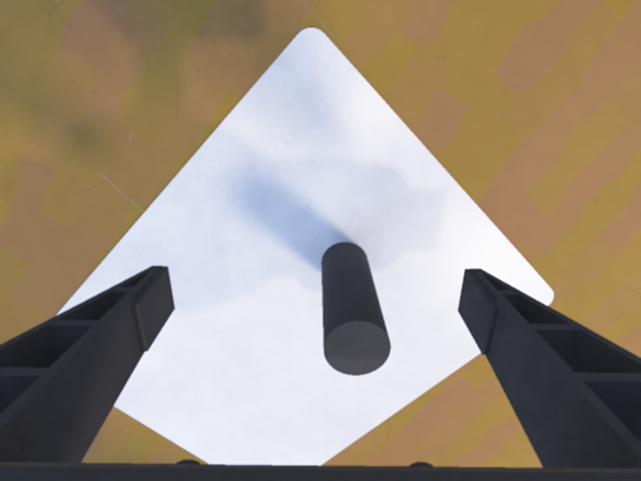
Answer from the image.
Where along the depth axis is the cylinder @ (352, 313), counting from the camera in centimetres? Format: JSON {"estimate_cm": 15.1}
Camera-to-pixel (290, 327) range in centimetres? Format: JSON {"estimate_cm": 23.6}
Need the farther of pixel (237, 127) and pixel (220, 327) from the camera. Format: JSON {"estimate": "pixel (220, 327)"}
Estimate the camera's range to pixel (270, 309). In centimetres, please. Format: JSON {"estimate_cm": 23.1}
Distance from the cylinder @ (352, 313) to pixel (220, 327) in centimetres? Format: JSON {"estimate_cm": 11.4}
